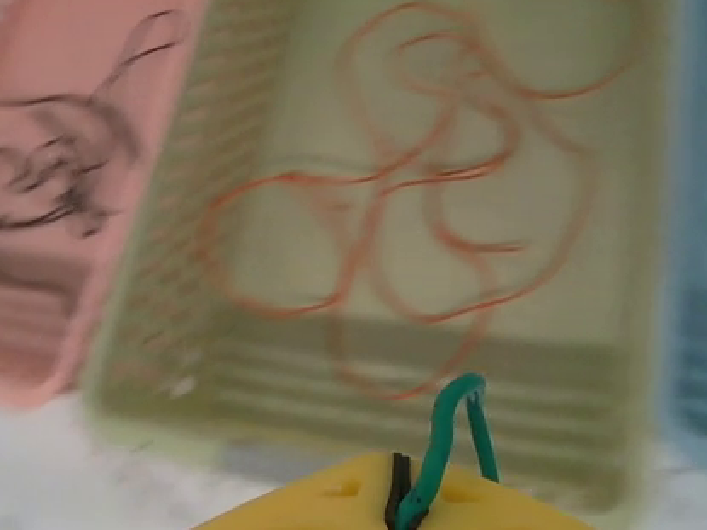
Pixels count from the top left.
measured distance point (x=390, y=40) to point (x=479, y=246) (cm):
13
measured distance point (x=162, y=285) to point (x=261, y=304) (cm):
6
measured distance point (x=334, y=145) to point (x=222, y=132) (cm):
6
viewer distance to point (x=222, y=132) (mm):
334
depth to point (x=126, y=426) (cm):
26
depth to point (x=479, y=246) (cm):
32
